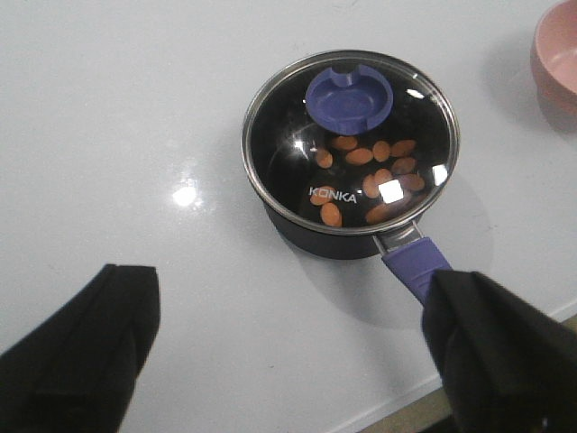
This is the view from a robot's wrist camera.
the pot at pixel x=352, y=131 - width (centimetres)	17
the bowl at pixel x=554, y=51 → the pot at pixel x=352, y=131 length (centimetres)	29
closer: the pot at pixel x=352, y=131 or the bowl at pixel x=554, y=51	pot
